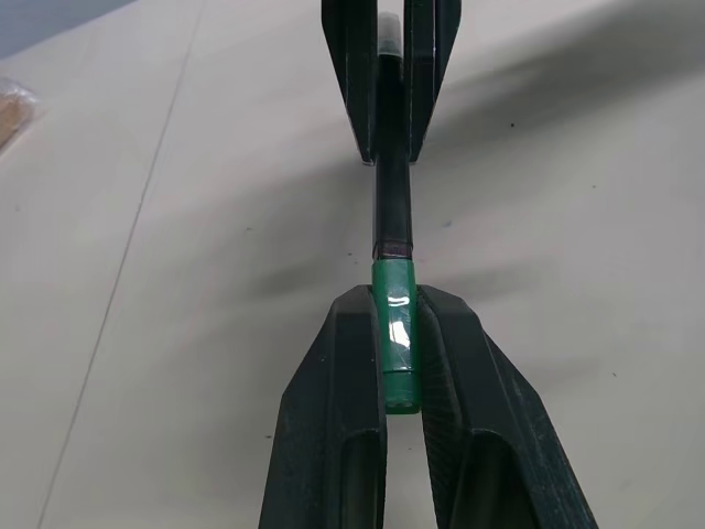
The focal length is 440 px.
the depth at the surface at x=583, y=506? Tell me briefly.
The z-distance from the camera to the surface at x=583, y=506 is 2.1 inches.
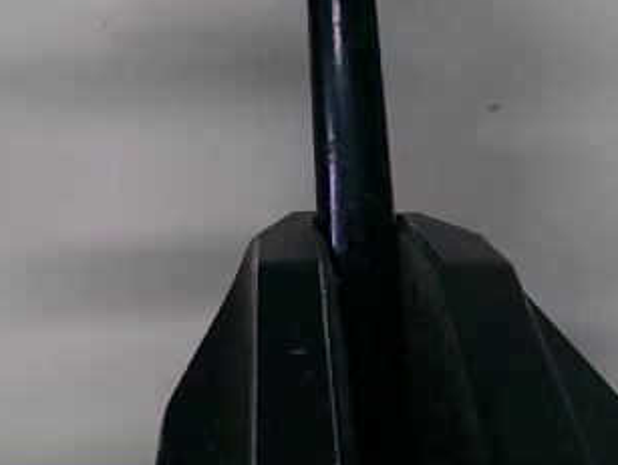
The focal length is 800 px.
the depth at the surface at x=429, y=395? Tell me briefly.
The z-distance from the camera to the surface at x=429, y=395 is 3.0 inches.
